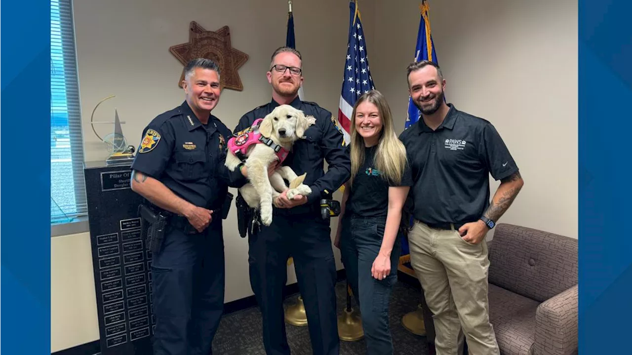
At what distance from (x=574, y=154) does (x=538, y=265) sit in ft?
2.75

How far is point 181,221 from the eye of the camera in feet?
6.59

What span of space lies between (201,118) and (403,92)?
238 cm

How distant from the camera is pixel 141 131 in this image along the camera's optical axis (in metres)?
2.76

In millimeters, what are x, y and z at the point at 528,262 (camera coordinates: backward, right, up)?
(-2430, 1540, -617)

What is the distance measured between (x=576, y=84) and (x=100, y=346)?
153 inches

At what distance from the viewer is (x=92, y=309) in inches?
101

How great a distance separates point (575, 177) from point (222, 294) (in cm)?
260

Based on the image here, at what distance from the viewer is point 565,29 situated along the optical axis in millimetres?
2398

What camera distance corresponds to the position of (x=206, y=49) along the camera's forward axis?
2900 mm

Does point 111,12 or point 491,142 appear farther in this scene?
point 111,12

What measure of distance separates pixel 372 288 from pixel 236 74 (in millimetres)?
2228

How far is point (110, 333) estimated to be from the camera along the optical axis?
2338mm

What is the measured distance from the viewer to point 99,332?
2311mm

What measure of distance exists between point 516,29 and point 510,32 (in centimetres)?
4

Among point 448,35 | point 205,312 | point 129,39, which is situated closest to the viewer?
point 205,312

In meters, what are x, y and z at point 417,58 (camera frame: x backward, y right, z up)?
(-3.02, 0.92, 1.07)

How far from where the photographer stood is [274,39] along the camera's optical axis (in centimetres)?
327

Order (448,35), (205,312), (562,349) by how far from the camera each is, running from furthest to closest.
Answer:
(448,35) → (205,312) → (562,349)

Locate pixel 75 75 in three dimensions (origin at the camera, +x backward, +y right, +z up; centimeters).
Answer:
(-254, -182, 77)

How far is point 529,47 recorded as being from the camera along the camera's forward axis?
260cm

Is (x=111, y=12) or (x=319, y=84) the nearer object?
(x=111, y=12)
